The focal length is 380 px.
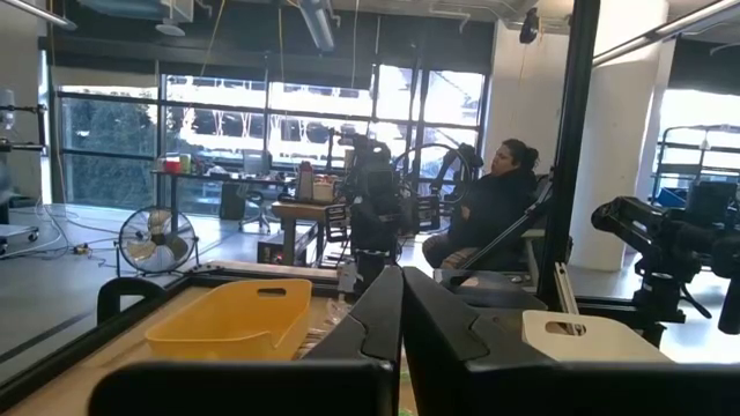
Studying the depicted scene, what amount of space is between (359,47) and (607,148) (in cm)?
296.8

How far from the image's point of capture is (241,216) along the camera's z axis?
444.7 centimetres

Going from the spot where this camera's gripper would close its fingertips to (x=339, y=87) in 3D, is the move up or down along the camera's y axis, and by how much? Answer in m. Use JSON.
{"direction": "up", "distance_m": 1.488}

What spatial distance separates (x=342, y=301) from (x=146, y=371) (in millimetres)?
725

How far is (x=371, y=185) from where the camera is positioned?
0.614 meters

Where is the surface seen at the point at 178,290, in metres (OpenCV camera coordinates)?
(-0.370, 0.151, 0.710)

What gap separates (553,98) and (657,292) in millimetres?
3997

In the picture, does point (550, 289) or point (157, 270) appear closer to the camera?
point (550, 289)

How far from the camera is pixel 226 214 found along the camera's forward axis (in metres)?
4.458

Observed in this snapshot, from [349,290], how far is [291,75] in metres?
4.154

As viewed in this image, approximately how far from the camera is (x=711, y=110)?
13.391 feet

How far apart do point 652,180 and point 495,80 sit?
2065mm

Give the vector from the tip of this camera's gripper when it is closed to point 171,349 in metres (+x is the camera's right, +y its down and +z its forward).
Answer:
(-0.214, 0.121, 0.267)

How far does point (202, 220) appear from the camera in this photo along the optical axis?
183.05 inches

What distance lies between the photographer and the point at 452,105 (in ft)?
14.496

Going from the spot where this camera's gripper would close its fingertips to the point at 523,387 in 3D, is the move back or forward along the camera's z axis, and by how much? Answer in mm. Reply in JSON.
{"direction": "back", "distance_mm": 69}

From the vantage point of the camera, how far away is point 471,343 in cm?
6.3

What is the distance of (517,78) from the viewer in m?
4.220

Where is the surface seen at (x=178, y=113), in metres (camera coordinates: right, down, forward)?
(-2.316, -1.168, 4.444)

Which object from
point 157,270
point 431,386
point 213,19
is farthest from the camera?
point 213,19

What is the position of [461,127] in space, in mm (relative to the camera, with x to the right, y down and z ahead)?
(1060, -993, 4434)

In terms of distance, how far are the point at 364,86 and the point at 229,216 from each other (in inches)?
87.86

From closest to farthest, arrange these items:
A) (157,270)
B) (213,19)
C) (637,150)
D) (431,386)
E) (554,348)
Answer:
(431,386) → (554,348) → (157,270) → (637,150) → (213,19)

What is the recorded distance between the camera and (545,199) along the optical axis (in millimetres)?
735

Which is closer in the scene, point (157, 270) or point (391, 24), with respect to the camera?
point (157, 270)

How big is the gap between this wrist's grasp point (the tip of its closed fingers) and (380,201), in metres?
0.496

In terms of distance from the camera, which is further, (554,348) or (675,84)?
(675,84)
